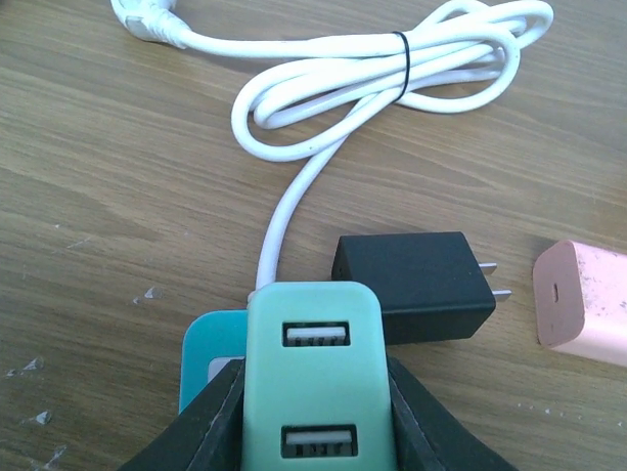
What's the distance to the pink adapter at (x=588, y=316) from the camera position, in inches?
I'd say 5.5 in.
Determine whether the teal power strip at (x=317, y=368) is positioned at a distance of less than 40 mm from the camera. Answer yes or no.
no
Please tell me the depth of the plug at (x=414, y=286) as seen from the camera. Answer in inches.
Somewhere near 5.2 in.
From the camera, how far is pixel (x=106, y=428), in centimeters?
12.5 cm.
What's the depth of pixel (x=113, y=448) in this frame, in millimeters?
Looks like 123 mm.
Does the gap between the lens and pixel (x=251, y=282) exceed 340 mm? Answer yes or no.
no
